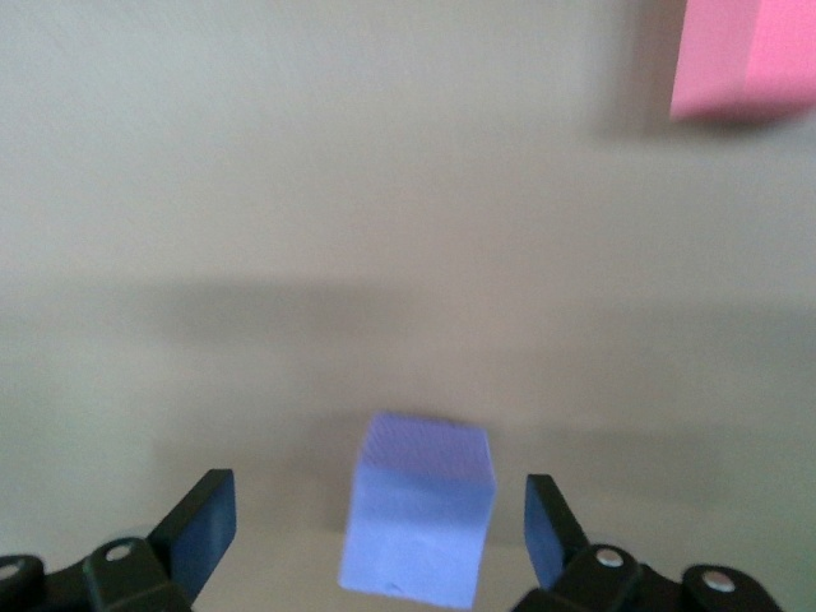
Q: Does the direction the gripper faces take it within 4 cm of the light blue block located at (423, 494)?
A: Yes
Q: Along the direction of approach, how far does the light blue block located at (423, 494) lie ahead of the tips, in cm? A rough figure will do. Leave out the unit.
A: 4
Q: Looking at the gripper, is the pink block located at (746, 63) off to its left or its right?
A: right
